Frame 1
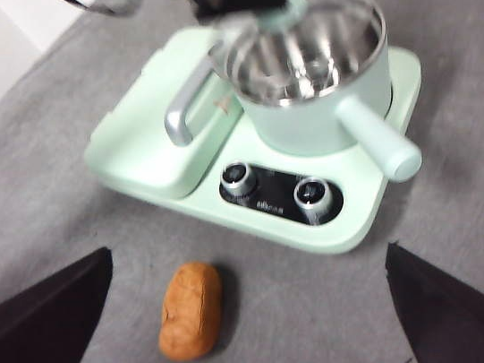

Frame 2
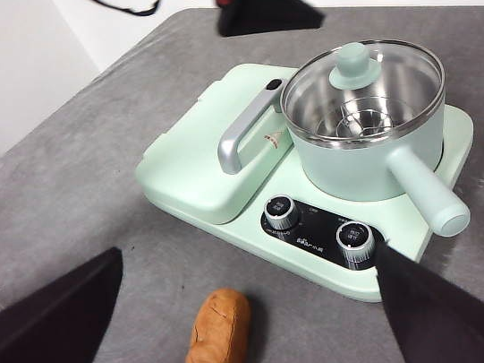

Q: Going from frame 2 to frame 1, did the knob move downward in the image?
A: no
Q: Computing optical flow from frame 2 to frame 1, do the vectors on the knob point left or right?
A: left
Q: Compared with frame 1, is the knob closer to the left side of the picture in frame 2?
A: no
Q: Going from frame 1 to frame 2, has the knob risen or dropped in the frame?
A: dropped
